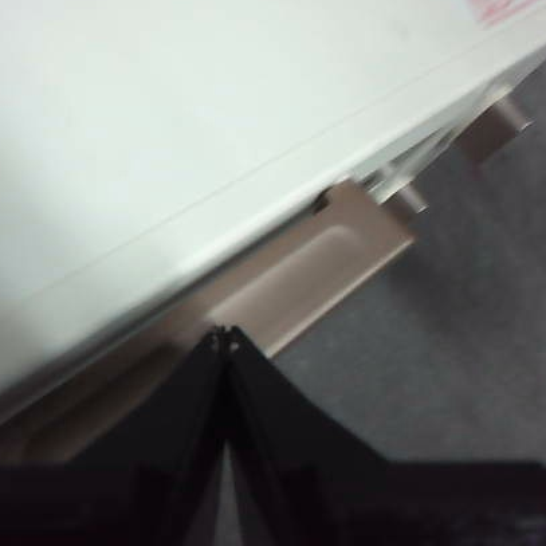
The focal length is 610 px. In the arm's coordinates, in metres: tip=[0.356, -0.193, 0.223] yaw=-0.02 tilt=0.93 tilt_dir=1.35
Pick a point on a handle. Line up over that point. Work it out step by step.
Handle: at (321, 264)
Going straight down, the gripper lands at: (218, 383)
Error right in the image: about 0.029 m
Error up in the image: about 0.036 m
Image right, in the arm's axes = (cos(yaw), sin(yaw)) = (cos(-0.02), sin(-0.02)) = (1.000, -0.020)
Image up, in the arm's axes = (-sin(yaw), cos(yaw)) = (0.020, 1.000)
Move = error right * image right + error up * image up = 0.029 * (1.000, -0.020) + 0.036 * (0.020, 1.000) = (0.030, 0.035) m
Target = tip + move = (0.356, -0.193) + (0.030, 0.035) = (0.386, -0.158) m
Distance to move = sqrt(0.030^2 + 0.035^2) = 0.046 m
Already lined up (within 0.02 m)? 0.046 >= 0.02, so no
